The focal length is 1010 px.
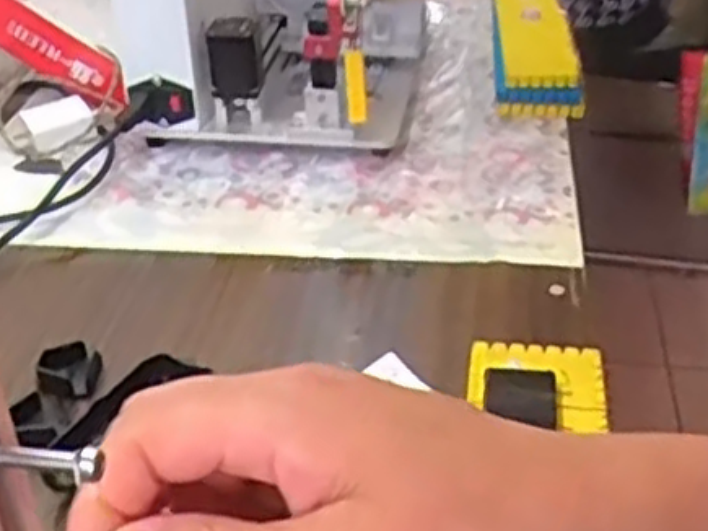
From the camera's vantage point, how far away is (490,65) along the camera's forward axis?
99.9 centimetres

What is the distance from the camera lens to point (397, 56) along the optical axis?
3.220ft

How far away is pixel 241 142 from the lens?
2.884ft

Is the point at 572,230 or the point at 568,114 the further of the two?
the point at 568,114

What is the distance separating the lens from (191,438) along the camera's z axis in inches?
9.78

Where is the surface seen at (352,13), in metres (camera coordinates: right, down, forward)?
(-0.001, -0.201, 0.798)

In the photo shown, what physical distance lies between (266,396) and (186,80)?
0.659 metres

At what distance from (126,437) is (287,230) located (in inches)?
20.91

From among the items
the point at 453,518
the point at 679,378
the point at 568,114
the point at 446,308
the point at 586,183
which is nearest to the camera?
the point at 453,518

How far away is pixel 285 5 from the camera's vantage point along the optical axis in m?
0.989

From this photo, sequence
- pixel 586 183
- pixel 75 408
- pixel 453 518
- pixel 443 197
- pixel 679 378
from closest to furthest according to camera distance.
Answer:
pixel 453 518
pixel 75 408
pixel 443 197
pixel 679 378
pixel 586 183

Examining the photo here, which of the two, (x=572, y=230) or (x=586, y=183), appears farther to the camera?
(x=586, y=183)

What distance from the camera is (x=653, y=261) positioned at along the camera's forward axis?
1.654 m

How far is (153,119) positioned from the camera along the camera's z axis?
86.9 centimetres

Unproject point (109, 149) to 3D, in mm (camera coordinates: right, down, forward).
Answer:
(-213, -102, 879)

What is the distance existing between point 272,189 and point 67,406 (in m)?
0.270

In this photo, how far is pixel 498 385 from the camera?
1.929 feet

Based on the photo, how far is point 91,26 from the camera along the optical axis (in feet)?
3.489

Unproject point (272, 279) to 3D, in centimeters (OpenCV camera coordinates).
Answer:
(-5.9, 1.0, 73.2)

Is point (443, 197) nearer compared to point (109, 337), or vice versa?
point (109, 337)

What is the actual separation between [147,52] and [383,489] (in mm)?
703

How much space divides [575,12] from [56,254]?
1.060m

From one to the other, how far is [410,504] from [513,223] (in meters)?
0.545
